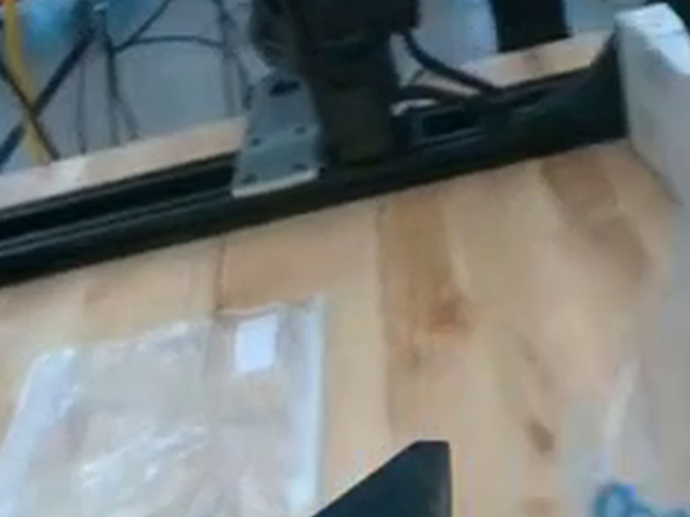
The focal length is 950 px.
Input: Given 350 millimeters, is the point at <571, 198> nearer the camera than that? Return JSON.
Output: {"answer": false}
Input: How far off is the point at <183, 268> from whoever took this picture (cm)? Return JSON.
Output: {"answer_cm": 56.6}
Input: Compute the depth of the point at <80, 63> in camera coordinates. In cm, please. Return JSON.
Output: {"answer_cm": 363.2}
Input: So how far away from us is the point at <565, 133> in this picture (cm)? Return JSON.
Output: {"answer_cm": 56.0}
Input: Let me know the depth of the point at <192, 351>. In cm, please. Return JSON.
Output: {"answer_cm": 49.0}
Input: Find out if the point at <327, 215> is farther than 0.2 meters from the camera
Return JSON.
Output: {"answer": true}
